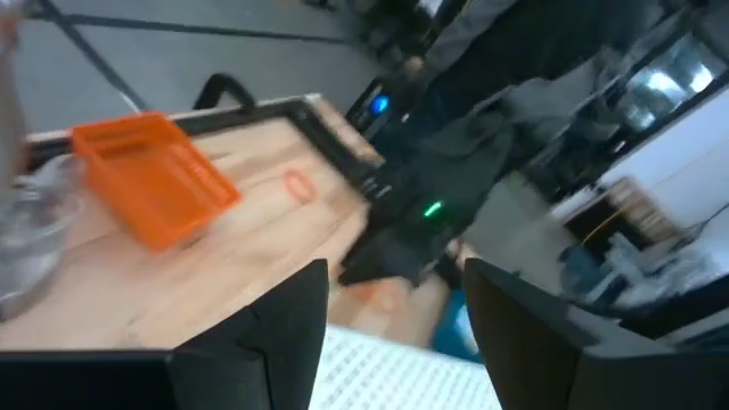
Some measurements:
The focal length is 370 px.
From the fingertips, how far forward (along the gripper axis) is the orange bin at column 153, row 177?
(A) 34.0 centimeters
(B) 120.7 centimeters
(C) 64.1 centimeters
(A) 34.0 centimeters
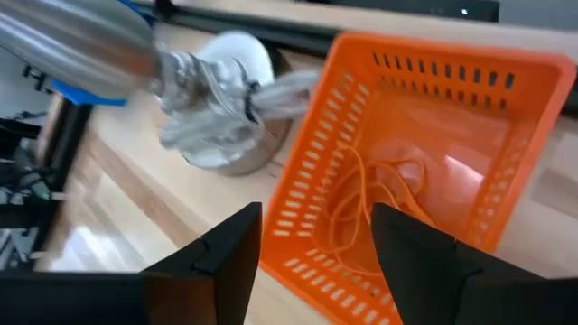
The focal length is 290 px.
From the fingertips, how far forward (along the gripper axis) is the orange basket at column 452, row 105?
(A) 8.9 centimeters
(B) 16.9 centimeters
(A) 8.9 centimeters
